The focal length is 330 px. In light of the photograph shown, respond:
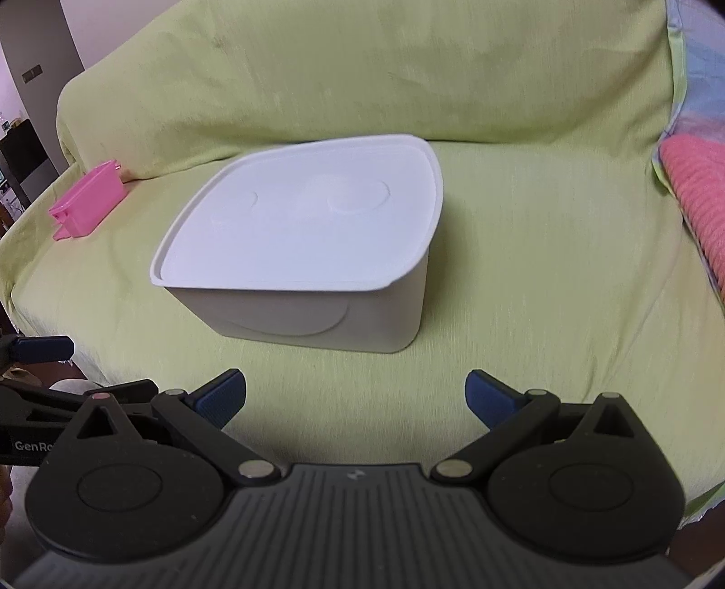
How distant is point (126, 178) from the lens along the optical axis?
905mm

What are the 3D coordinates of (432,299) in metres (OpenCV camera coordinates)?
(0.083, 0.010, 0.364)

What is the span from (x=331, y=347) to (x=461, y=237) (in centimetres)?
21.4

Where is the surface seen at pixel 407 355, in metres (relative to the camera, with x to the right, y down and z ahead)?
(0.051, 0.064, 0.328)

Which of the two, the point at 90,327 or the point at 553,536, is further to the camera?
the point at 90,327

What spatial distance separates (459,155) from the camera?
55.3cm

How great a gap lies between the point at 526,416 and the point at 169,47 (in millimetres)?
947

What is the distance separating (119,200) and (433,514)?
3.590 feet

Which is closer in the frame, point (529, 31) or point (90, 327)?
point (529, 31)

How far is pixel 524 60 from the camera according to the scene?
0.419 metres

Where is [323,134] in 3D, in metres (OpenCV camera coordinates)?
(-0.067, -0.333, 0.675)

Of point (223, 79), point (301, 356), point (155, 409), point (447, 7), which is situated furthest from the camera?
point (223, 79)

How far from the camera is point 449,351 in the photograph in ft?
1.055

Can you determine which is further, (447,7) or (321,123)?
(321,123)

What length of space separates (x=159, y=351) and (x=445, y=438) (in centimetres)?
37.0

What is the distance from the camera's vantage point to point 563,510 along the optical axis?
0.130ft

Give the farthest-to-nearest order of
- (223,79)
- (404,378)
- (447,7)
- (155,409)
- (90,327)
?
(223,79), (90,327), (447,7), (404,378), (155,409)

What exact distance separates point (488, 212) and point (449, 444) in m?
0.309

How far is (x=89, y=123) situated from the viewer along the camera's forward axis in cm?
79.2

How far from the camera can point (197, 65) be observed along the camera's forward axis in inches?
24.03

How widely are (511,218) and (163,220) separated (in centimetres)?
67.2

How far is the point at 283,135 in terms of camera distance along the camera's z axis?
0.709m

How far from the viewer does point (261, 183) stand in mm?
371
